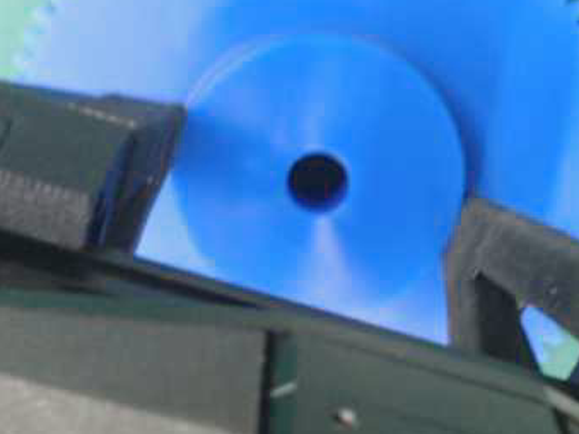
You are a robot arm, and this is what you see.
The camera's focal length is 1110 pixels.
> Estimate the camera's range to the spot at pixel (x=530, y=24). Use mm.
Looks like 169 mm.
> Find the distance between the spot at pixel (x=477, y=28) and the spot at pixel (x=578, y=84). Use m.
Looks like 0.019 m.
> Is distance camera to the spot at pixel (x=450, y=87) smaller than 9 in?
yes
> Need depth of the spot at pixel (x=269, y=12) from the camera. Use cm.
16.8 cm.
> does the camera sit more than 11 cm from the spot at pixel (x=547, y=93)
yes
